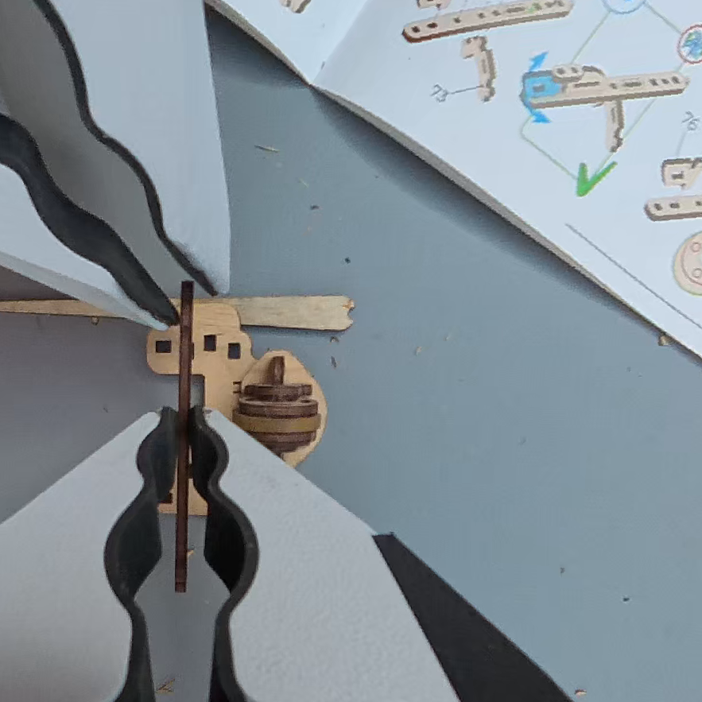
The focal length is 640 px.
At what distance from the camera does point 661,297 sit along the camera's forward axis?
0.606ft

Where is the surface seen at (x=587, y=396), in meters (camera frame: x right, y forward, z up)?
(0.055, 0.184, -0.015)

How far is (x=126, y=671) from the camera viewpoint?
0.065 metres

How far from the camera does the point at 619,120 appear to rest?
183 millimetres

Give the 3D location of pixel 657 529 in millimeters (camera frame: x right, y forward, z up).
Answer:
(74, 183, -49)

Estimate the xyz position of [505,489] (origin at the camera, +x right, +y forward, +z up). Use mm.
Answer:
(37, 180, -39)

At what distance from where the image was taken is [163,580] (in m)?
0.169

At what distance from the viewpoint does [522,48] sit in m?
0.180

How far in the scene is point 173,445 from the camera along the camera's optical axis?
4.76 inches

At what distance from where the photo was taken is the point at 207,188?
0.401ft

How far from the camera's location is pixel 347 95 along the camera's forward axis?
0.580ft

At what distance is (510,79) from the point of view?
179 millimetres
